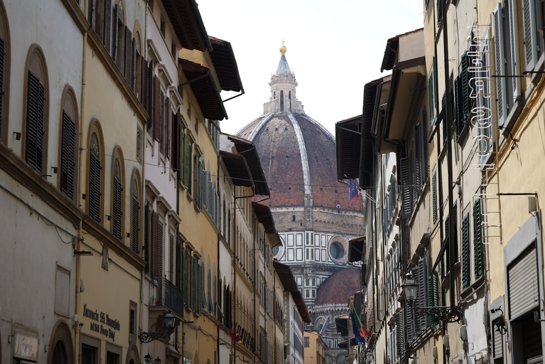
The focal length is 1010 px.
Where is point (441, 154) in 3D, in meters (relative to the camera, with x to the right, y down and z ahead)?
(3.02, -0.50, 18.14)

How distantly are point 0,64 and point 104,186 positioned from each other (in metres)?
5.93

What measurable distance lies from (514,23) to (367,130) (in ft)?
73.6

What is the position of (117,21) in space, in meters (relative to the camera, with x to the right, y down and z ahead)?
(-2.72, -2.81, 17.78)

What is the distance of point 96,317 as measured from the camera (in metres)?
15.8

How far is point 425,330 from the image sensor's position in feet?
72.6

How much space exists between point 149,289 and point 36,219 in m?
8.35

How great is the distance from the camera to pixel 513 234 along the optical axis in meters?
11.2

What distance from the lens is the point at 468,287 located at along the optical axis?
49.8 ft

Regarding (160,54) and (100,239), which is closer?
(100,239)

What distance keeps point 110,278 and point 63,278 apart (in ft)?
9.44

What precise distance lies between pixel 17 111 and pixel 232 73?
20602mm

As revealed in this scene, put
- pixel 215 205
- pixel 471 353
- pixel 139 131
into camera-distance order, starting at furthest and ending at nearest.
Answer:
1. pixel 215 205
2. pixel 139 131
3. pixel 471 353

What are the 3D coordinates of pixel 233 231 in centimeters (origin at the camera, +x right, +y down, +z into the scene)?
(-149, 190, 3888)

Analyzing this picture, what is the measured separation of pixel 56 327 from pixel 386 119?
1234 centimetres

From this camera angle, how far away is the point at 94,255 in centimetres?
1575

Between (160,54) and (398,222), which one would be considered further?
(398,222)

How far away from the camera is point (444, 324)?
1825 centimetres

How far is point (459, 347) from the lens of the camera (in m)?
16.9

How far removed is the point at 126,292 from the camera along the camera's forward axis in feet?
59.9

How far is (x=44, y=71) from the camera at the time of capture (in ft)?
42.6

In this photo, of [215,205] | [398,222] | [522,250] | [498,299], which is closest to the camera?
[522,250]

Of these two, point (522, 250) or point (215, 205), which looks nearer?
point (522, 250)
